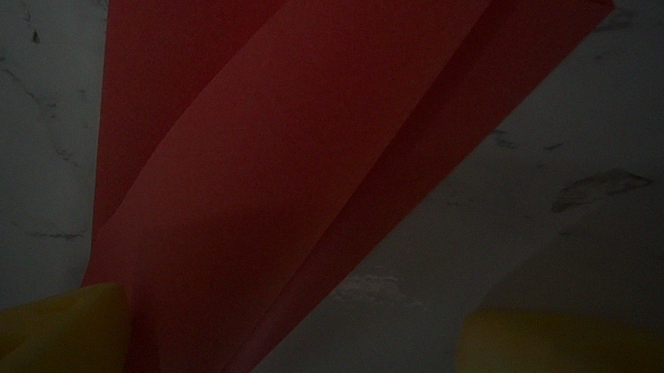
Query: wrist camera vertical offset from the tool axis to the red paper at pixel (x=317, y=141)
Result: Up 0.040 metres
